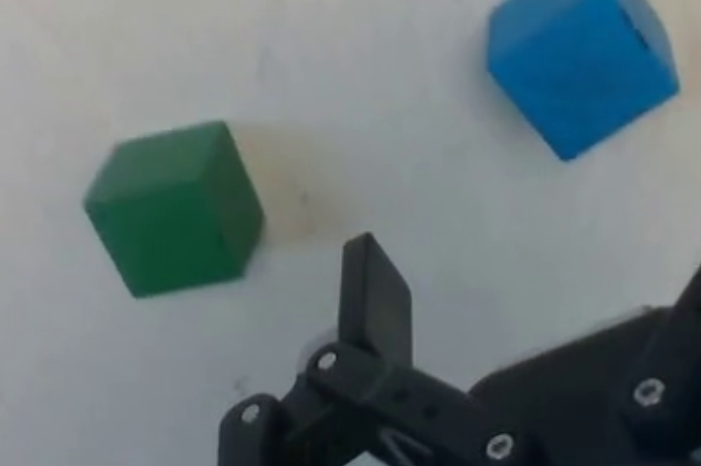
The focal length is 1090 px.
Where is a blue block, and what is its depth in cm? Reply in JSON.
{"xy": [577, 46], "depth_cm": 36.8}
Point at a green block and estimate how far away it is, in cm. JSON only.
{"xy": [172, 203], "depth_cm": 42.2}
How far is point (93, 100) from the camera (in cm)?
45.6
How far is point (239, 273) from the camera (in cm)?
44.1
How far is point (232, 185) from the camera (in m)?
0.449
